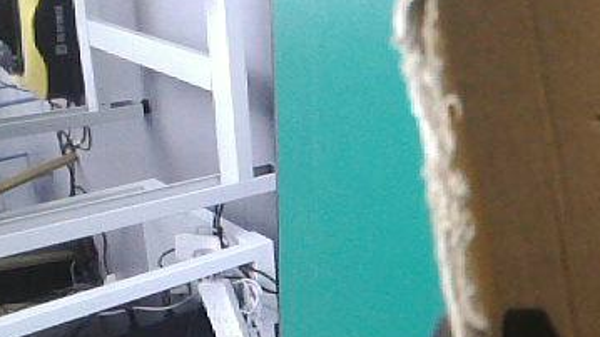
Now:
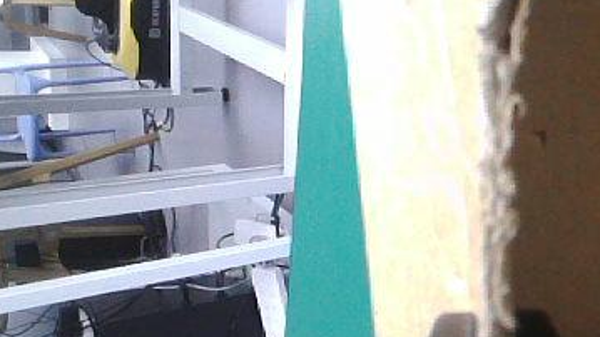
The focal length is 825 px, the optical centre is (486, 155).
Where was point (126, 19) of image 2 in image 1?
[28, 38]
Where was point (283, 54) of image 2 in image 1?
[206, 59]
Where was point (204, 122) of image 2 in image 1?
[125, 138]
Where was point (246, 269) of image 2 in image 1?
[191, 285]
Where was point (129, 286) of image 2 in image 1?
[77, 316]
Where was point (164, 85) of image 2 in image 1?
[78, 103]
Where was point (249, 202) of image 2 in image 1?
[187, 216]
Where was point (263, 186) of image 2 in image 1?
[201, 198]
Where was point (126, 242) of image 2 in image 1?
[54, 271]
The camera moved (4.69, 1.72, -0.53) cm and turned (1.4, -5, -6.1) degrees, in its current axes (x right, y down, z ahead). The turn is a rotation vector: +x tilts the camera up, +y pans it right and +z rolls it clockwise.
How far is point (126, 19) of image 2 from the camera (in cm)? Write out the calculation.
Match in image 1: (28, 38)
Lens distortion: small
Without the rotation = (28, 38) rotated by (-1.4, 5, 6.1) degrees = (132, 21)
Disparity in x = 132 - 126 = 6 px, too small to triangulate
Depth by eye ~ 350.6 cm
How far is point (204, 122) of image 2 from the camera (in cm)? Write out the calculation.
Match in image 1: (125, 138)
Lens distortion: small
Without the rotation = (125, 138) rotated by (-1.4, 5, 6.1) degrees = (211, 125)
Disparity in x = 211 - 204 = 7 px, too small to triangulate
Depth by eye ~ 376.8 cm
